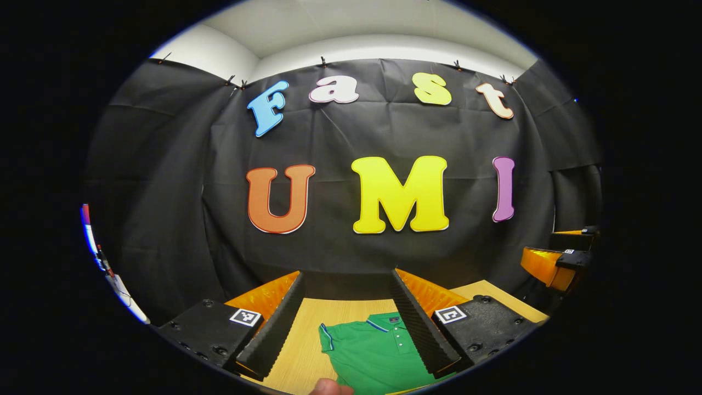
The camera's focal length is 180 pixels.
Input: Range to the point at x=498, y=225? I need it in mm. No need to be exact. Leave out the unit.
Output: 508
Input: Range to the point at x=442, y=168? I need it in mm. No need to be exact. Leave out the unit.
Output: 587
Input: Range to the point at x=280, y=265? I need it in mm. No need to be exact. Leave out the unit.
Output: 582
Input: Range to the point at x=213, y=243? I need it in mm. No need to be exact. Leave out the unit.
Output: 578
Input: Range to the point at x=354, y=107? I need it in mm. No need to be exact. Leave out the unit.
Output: 648
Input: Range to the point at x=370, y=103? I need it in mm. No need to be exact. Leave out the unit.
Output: 649
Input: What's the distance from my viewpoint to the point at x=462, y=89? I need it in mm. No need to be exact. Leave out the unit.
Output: 605
